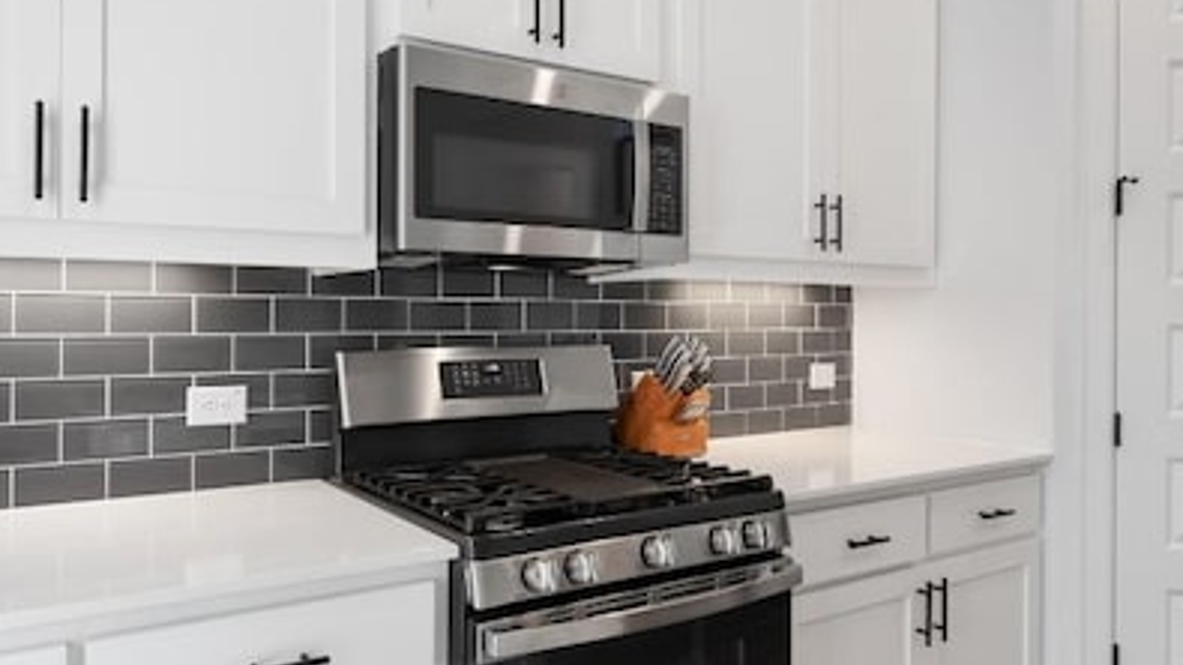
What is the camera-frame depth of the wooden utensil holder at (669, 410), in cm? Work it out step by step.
Opposite edges: (618, 416), (709, 416)
Physical size parallel to the image plane: about 23.1 cm
Size in pixels = 709 - 618 = 91 px
Focal length: about 1050 px
Depth = focal length * physical size / size in pixels = 1050 * 23.1 / 91 = 266.5 cm
